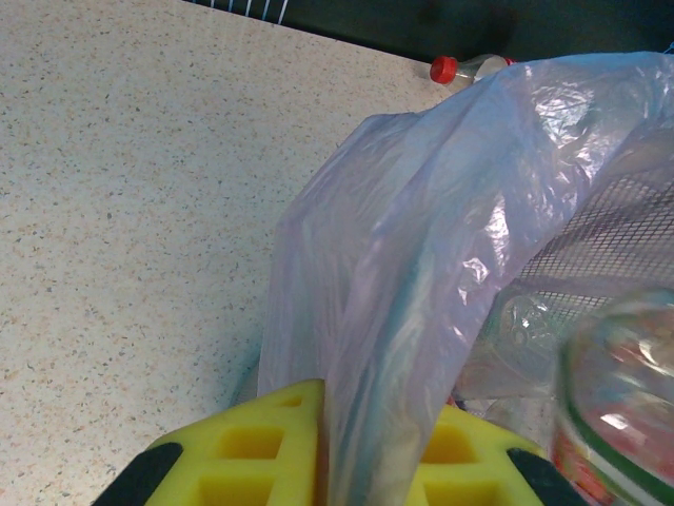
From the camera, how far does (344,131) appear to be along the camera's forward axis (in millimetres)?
444

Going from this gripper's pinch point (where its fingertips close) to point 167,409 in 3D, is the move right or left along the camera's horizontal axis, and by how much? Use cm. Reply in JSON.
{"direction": "left", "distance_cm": 12.6}

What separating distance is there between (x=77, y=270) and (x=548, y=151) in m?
0.330

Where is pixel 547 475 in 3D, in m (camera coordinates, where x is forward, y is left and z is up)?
(0.057, -0.029, -0.031)

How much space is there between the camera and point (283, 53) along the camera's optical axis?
44.7 centimetres

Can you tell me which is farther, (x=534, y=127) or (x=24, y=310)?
(x=24, y=310)

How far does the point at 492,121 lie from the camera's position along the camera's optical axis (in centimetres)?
8.1

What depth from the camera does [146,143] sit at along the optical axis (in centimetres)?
35.7

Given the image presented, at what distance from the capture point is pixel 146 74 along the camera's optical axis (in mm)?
378

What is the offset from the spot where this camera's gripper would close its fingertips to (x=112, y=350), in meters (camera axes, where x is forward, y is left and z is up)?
(0.205, 0.166, -0.038)

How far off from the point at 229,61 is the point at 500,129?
404 mm

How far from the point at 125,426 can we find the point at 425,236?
0.300 meters

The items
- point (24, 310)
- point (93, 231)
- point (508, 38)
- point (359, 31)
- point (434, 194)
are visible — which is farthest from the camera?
point (508, 38)

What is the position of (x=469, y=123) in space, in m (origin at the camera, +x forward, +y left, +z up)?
(0.082, -0.027, 0.026)

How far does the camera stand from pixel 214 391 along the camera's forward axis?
1.037 ft

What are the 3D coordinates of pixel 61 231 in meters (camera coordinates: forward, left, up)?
(0.310, 0.211, 0.016)

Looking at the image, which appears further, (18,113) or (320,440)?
(18,113)

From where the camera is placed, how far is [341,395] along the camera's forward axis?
69 mm

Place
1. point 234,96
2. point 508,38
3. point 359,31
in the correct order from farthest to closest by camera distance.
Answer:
1. point 508,38
2. point 359,31
3. point 234,96

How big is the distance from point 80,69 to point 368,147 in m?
0.355

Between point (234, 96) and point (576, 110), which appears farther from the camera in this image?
point (234, 96)

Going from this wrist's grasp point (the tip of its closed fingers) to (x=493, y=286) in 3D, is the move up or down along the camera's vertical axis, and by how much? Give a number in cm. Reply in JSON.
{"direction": "up", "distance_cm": 2.8}

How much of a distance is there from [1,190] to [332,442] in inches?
13.95

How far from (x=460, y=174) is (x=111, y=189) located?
1.094 feet

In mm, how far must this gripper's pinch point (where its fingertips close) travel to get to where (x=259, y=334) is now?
261

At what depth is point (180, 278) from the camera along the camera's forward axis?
33.3 centimetres

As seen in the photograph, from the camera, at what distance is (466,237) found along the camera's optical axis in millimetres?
69
